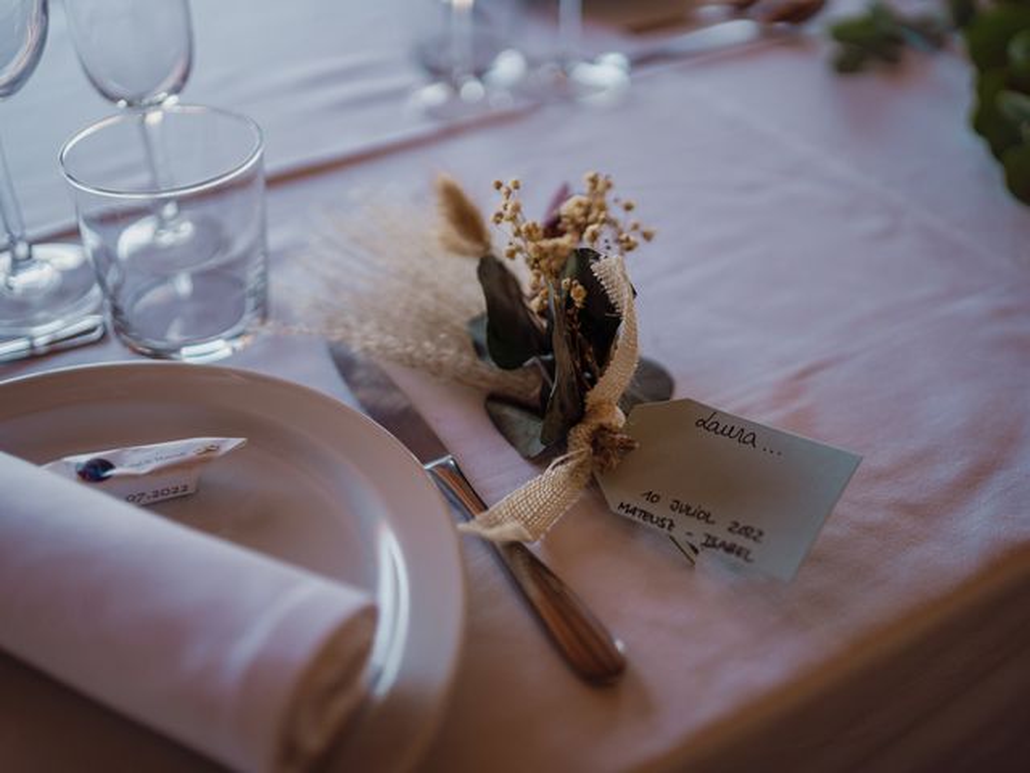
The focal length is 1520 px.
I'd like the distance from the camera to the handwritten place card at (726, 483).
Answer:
58.6 centimeters
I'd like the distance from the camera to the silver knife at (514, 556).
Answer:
57.2 centimeters
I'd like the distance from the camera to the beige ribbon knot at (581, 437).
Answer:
60.2 centimeters
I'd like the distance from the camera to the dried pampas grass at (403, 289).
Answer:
71.0 centimeters
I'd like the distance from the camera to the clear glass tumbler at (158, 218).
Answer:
68.6 centimeters
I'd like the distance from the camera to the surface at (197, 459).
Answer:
57.8 centimeters
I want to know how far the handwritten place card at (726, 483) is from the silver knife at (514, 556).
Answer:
8.7 centimeters
